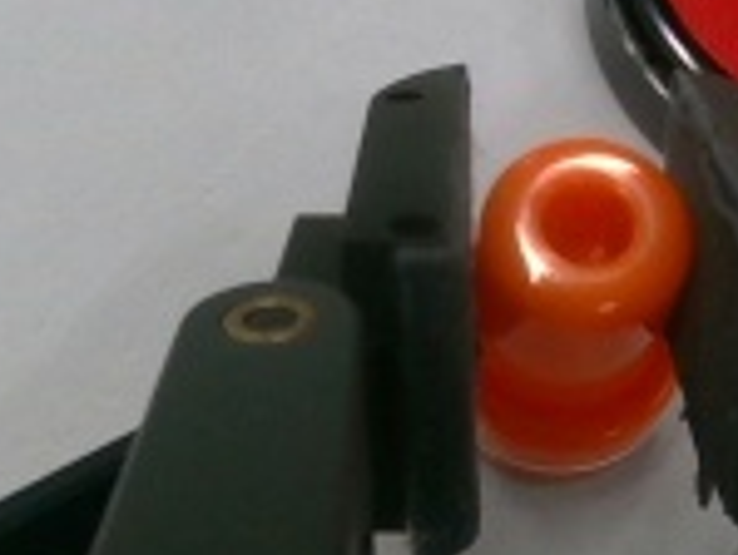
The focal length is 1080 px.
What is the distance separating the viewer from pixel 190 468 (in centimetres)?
6.4

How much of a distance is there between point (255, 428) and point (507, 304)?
0.036 m

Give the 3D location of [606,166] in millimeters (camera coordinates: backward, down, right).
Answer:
(-98, -10, 22)

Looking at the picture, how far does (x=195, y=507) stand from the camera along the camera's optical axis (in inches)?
2.41

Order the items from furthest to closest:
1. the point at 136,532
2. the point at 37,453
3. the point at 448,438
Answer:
1. the point at 37,453
2. the point at 448,438
3. the point at 136,532

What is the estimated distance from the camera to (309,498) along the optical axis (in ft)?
0.202

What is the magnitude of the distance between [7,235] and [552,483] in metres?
0.066

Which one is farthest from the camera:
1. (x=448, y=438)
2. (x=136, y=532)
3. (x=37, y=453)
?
(x=37, y=453)

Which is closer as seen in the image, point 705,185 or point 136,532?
point 136,532

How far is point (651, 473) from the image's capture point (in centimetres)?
10.8

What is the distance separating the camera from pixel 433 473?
0.280 feet

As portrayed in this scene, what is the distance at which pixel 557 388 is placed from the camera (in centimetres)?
9.9

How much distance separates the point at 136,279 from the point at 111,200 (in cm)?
1.1

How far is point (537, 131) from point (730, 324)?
48mm

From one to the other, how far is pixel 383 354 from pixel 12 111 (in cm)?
7.0

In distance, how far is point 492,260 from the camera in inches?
3.85

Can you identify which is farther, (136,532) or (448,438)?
(448,438)

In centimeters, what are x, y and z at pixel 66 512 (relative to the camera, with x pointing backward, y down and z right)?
(-7.5, 1.6, -2.0)

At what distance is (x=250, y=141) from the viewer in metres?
0.129

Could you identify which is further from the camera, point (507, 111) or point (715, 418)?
point (507, 111)

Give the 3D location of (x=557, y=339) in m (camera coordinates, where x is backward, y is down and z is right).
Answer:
(-0.096, 0.006, 0.017)

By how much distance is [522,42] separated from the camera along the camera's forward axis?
13.3cm
